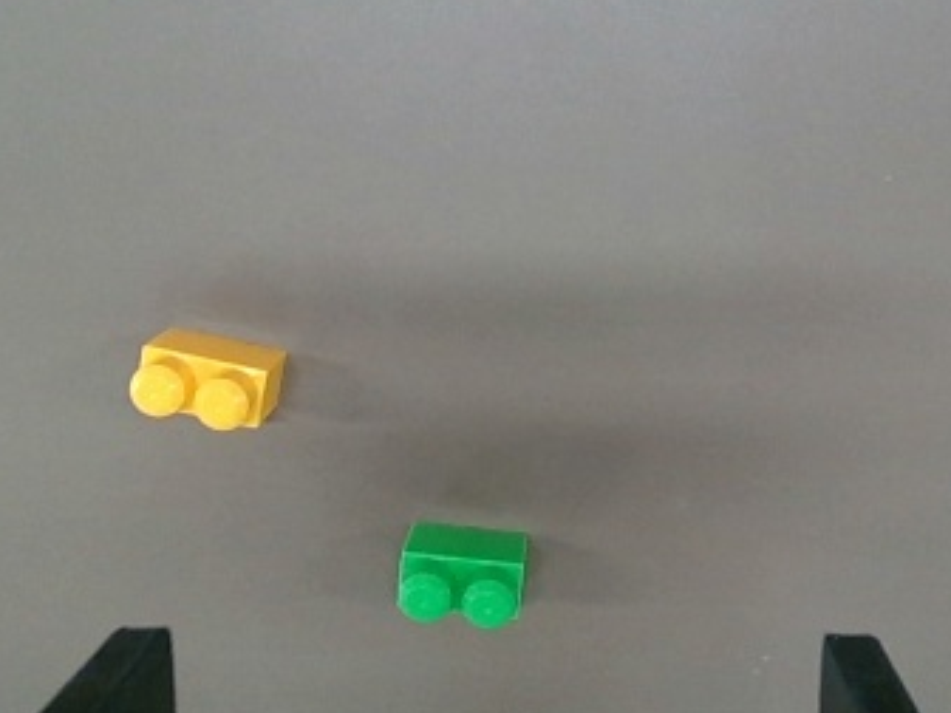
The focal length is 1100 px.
If the yellow block located at (219,380) is going to bump into the green two-stud brick located at (465,570) by moving sideways, it has to move which way in the picture, right or left?
right
If the photo were a map with north at the top, would the green two-stud brick located at (465,570) be south of the yellow block located at (219,380)?
yes
If a scanner bar swept this photo starting at its right side, which would it pass over later, the green two-stud brick located at (465,570) or the yellow block located at (219,380)?
the yellow block
